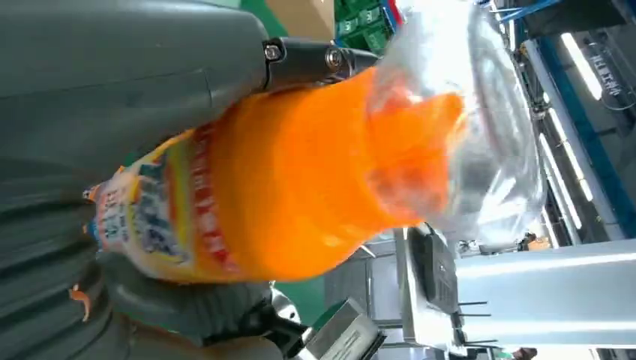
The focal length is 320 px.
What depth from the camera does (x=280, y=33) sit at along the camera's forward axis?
85.2 centimetres
